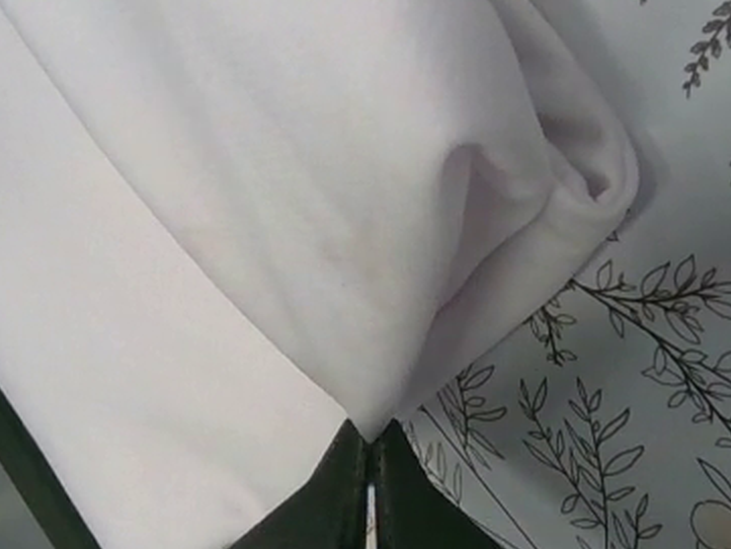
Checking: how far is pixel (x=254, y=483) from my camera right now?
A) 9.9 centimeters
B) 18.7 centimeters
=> B
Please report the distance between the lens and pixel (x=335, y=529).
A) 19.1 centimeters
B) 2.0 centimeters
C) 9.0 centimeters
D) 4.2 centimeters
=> C
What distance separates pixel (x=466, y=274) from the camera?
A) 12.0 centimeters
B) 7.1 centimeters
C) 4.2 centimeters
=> A
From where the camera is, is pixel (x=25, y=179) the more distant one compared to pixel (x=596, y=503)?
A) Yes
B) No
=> A
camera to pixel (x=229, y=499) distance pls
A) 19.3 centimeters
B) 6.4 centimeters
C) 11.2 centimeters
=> A
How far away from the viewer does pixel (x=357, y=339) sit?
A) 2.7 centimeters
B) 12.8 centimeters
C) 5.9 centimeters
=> B
